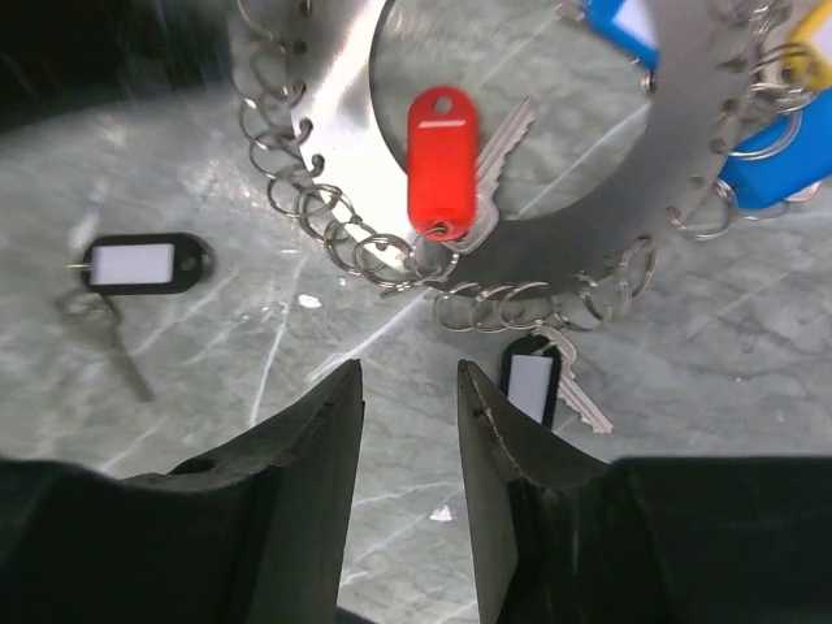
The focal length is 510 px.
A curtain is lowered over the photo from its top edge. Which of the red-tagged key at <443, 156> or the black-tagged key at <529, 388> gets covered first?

the red-tagged key

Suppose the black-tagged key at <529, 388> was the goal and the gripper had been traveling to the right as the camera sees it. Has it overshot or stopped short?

stopped short

